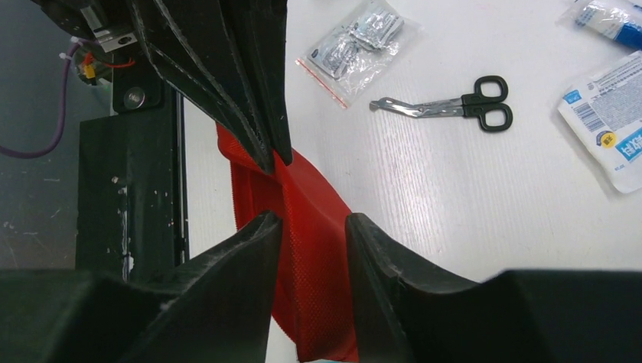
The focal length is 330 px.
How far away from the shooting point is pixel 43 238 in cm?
41.2

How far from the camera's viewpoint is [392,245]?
102mm

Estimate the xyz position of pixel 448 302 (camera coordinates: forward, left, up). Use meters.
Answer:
(0.043, -0.017, -0.016)

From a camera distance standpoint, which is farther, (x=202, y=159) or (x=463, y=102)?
(x=202, y=159)

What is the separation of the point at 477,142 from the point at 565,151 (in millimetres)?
84

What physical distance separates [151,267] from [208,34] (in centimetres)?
34.4

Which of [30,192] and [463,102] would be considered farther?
[30,192]

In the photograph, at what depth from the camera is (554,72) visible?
34.3 centimetres

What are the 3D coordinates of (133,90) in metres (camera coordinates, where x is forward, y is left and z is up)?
(0.421, 0.243, 0.118)

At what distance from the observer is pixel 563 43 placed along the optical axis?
0.347 meters

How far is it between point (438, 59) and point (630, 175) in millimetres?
211

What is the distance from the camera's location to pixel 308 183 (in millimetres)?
161

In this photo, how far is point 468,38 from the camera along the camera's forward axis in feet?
1.197

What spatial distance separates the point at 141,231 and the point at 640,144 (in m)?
0.523

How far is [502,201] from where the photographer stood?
1.087 ft

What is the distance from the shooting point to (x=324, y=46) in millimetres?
388

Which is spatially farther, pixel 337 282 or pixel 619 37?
pixel 619 37

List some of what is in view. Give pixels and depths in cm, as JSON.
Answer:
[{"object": "pouch", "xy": [314, 250], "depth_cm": 13.3}]
